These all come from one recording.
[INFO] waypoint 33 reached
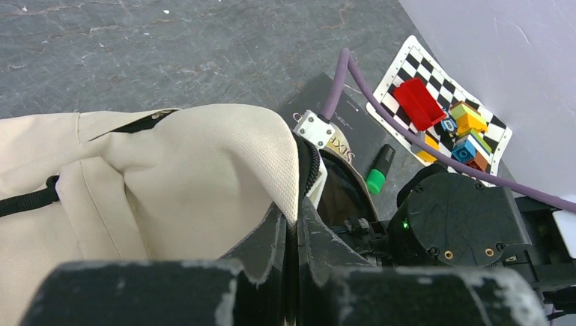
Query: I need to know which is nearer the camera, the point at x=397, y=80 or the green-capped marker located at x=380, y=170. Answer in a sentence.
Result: The green-capped marker located at x=380, y=170 is closer to the camera.
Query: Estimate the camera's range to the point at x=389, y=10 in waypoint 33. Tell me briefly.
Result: That's 786 mm.
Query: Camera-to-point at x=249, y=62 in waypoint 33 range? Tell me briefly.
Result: The depth is 489 mm.
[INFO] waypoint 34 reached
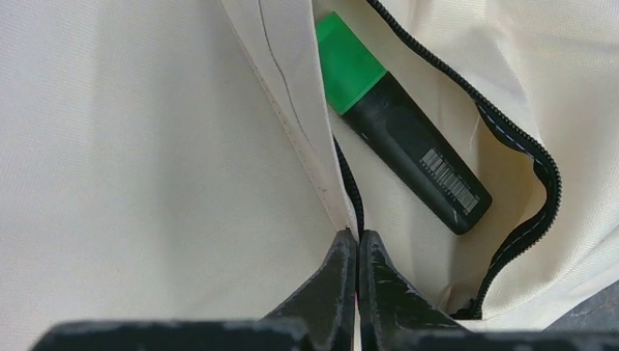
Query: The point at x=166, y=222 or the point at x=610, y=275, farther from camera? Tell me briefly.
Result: The point at x=610, y=275, by depth.
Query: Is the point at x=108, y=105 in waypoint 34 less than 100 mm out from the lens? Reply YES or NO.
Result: NO
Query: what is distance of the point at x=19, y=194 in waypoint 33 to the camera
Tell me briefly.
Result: It's about 260 mm away.
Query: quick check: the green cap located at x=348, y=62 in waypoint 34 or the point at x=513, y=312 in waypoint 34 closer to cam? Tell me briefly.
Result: The green cap located at x=348, y=62 in waypoint 34 is nearer.
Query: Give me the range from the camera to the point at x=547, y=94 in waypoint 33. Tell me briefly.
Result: It's 678 mm away.
